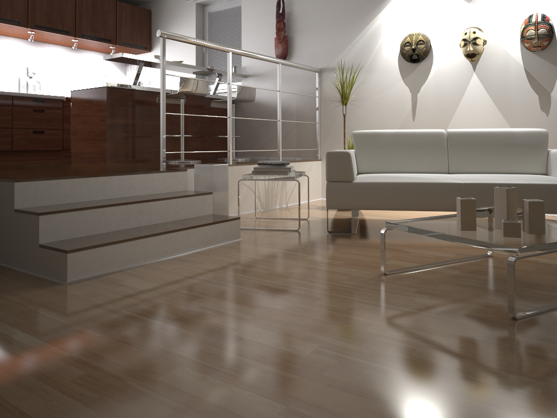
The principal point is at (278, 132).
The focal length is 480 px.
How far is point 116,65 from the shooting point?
293 inches

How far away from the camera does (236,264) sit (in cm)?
250

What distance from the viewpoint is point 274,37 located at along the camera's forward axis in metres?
5.86

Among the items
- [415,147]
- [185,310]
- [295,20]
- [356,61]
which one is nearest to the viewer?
[185,310]

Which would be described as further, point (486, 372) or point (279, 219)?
point (279, 219)

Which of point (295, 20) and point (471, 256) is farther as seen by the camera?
point (295, 20)

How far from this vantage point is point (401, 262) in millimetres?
2522

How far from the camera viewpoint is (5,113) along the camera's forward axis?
5.49 m

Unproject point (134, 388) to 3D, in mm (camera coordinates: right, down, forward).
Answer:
(-371, 658, 1224)

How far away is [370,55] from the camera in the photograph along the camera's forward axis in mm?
5102

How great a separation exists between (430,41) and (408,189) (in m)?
2.17

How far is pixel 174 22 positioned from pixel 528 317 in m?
6.18

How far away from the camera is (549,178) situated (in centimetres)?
310

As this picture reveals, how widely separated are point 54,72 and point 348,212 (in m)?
4.67

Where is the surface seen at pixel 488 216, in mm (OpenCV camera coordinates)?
(1052, 421, 2383)

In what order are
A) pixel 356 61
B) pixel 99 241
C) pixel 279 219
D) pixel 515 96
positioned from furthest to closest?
pixel 356 61
pixel 515 96
pixel 279 219
pixel 99 241

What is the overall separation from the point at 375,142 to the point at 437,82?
1.32m

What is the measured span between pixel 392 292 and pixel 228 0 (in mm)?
5292

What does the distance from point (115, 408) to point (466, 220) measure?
153 cm

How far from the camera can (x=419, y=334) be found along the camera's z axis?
1.56 metres

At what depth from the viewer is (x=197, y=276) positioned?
226 centimetres

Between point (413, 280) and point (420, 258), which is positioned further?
point (420, 258)

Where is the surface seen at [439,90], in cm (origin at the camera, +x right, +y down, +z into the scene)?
(157, -42, 466)
